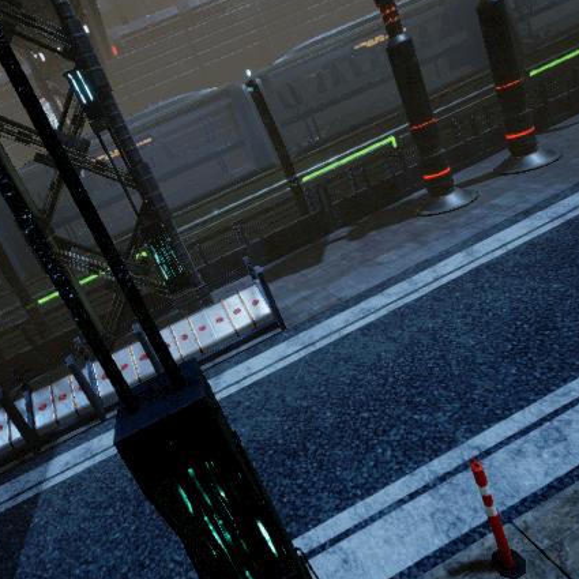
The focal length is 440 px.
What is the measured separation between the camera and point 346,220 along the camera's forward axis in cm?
1220

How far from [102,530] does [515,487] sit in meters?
4.40

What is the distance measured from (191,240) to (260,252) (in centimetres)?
223

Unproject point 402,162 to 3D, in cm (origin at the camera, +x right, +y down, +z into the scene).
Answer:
(308, -356, 1230)

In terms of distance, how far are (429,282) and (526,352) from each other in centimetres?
245

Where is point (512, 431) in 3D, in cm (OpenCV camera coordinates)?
(209, 132, 454)

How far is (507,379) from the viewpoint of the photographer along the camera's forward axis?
5.15 m

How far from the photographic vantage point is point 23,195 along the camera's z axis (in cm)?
850

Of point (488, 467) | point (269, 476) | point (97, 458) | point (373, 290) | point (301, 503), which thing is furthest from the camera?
point (373, 290)

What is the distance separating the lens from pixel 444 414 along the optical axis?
5005 mm

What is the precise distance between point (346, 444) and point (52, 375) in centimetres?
827

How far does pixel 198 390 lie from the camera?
216 cm

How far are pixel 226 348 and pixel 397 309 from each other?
3014 millimetres

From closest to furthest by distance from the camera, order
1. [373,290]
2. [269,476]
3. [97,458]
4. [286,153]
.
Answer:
[269,476]
[97,458]
[373,290]
[286,153]

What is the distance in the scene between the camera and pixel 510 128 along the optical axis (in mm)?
10902

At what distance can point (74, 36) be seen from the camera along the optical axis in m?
7.70

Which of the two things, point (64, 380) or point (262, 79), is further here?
point (262, 79)

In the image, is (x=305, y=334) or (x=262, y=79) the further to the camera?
(x=262, y=79)

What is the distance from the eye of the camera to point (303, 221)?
11.8m

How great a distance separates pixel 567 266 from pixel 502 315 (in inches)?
55.4

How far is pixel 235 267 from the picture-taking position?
38.0 ft

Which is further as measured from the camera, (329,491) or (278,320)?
(278,320)

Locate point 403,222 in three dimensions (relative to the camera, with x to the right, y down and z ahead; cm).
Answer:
(270, -165, 1080)
